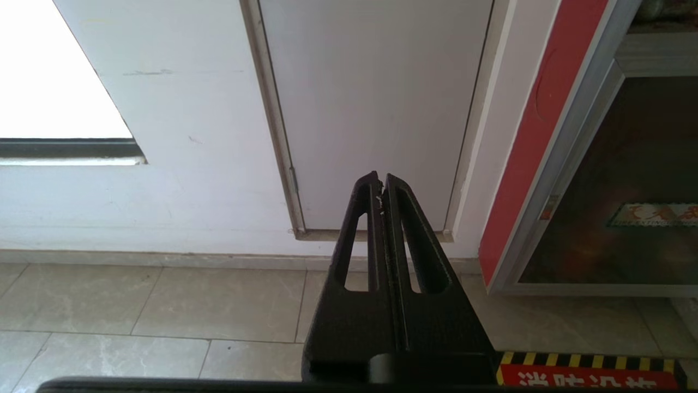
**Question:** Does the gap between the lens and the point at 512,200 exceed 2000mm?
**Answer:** No

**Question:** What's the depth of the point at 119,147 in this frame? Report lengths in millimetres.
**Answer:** 1111mm

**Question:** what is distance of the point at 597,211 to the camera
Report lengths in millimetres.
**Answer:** 866mm

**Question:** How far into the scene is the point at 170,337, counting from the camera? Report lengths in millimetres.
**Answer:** 1252mm

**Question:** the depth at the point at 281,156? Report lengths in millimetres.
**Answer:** 1063mm

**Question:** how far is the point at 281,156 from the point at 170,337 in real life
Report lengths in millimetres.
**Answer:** 780mm

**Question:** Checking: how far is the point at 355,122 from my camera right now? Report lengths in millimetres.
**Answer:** 972mm

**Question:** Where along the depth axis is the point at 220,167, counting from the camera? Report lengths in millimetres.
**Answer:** 1074mm

